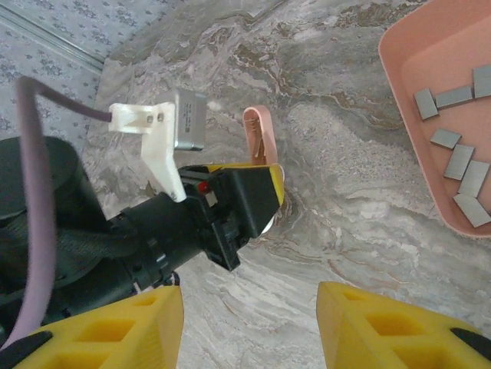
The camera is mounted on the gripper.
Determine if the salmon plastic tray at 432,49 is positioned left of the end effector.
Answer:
no
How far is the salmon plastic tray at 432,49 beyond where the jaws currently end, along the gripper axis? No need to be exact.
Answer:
9 in
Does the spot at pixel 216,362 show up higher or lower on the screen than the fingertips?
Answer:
lower
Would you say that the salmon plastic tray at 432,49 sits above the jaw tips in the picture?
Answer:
yes
